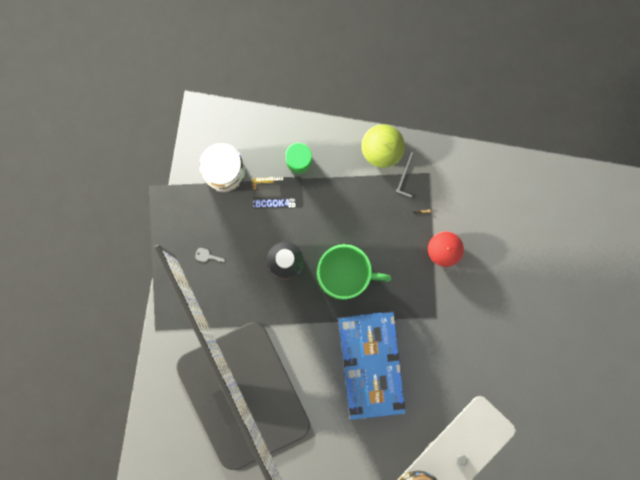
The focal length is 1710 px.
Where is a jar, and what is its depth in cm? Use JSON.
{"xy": [222, 167], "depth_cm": 287.0}
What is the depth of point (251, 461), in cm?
295.9
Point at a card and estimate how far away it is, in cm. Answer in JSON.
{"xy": [277, 192], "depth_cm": 299.6}
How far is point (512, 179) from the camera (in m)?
3.004
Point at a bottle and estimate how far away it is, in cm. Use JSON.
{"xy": [285, 260], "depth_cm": 283.1}
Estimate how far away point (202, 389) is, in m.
2.965
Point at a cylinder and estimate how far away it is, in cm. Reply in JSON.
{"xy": [298, 158], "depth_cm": 291.4}
